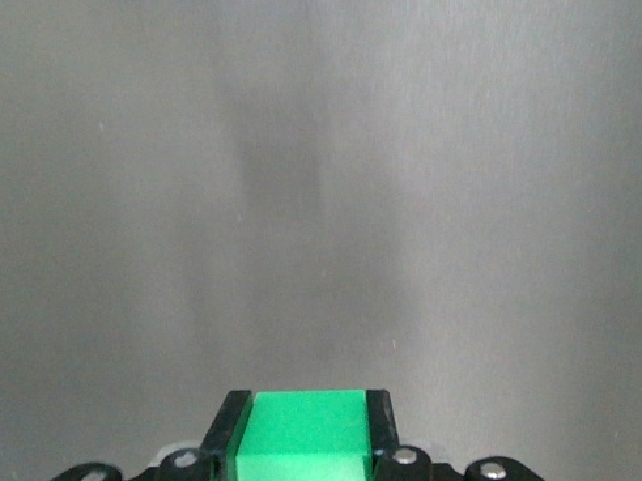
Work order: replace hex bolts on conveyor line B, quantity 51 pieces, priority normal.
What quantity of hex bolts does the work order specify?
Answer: The work order specifies 51 pieces.
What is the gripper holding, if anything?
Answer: A green block
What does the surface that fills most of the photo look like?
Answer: It is a plain, grey, slightly shiny surface that resembles brushed metal.
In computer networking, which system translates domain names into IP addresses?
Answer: The Domain Name System (DNS)
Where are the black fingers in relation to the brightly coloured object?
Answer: On either side of it
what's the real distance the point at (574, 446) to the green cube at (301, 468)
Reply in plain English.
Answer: Straight-line distance, the point at (574, 446) to the green cube at (301, 468): 22 cm.
